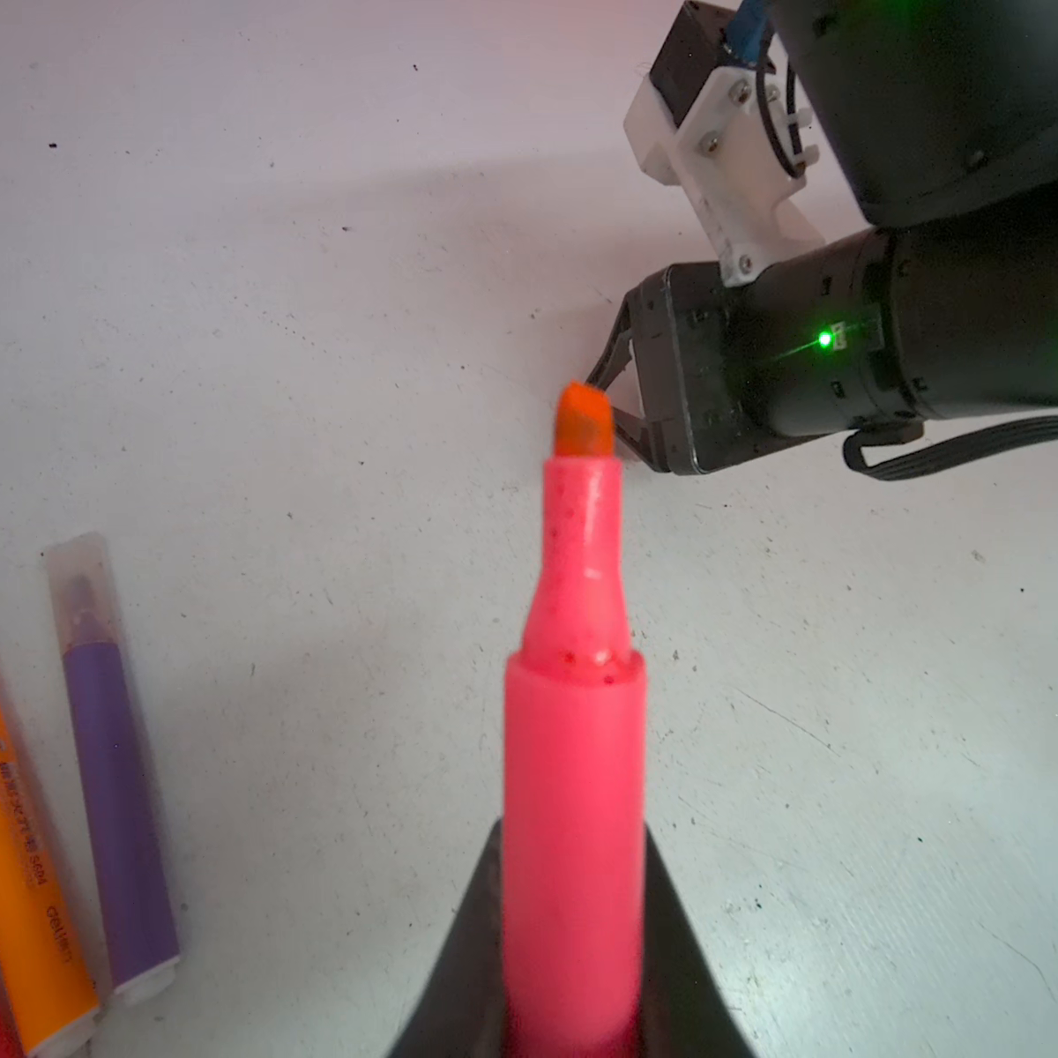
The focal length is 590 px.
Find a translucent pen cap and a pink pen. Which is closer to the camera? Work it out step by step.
Translucent pen cap: pixel (78, 575), depth: about 20.9 cm
Pink pen: pixel (572, 853), depth: about 5.6 cm
Compare the depths: 5.6 < 20.9
Closer: pink pen
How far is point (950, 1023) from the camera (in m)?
0.219
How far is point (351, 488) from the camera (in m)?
0.249
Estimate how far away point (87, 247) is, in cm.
26.9
